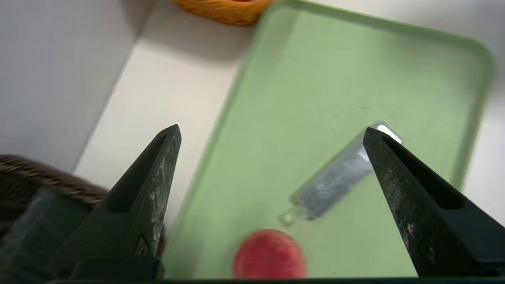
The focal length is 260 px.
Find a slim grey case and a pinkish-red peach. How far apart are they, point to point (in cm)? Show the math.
Slim grey case: at (335, 185), depth ≈ 27.0 cm
Pinkish-red peach: at (269, 254), depth ≈ 21.7 cm
Offset across the image ≈ 8.9 cm
Depth offset = 27.0 - 21.7 = 5.3 cm
Distance = √(offset across the image² + depth offset²) = √(8.9² + 5.3²) = 10.4 cm
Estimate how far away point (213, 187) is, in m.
0.302
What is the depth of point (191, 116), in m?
0.325
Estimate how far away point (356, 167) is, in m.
0.282
